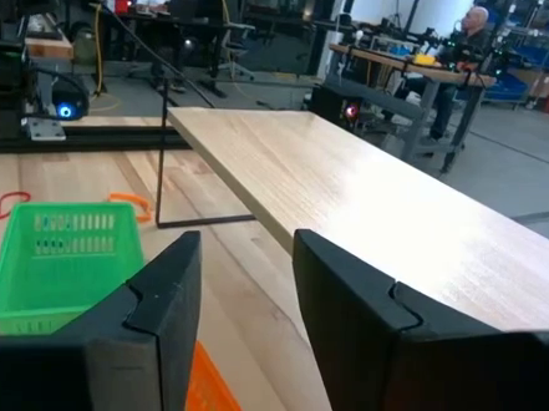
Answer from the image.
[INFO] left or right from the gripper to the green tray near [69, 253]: Left
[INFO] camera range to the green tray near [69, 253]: 41.5 centimetres
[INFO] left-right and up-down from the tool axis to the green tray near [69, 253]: Left by 16.4 centimetres and down by 15.6 centimetres
